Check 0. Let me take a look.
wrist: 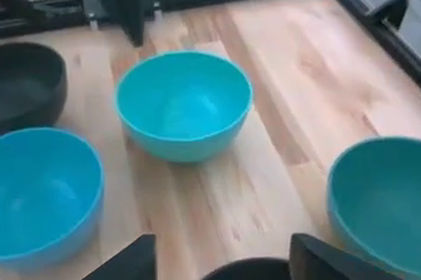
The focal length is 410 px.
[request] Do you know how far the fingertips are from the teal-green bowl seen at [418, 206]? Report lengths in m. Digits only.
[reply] 0.369
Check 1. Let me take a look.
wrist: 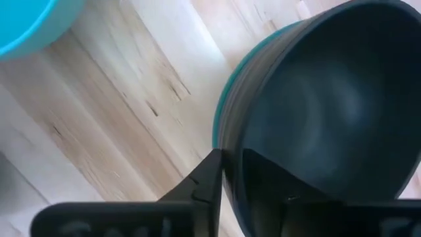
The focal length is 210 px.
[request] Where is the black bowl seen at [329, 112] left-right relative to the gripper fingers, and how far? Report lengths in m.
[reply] right: 0.071
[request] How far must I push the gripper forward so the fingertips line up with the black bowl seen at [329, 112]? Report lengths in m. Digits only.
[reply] 0.043
